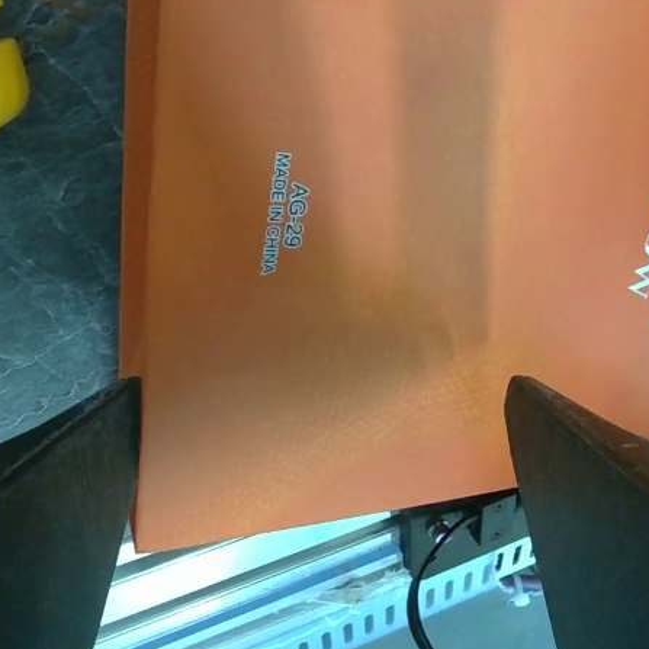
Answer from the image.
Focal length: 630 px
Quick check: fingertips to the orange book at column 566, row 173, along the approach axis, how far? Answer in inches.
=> 1.6 inches.
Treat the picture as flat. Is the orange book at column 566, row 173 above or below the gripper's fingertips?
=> Above.
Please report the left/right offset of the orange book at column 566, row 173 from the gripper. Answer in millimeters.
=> Right: 58 millimeters.
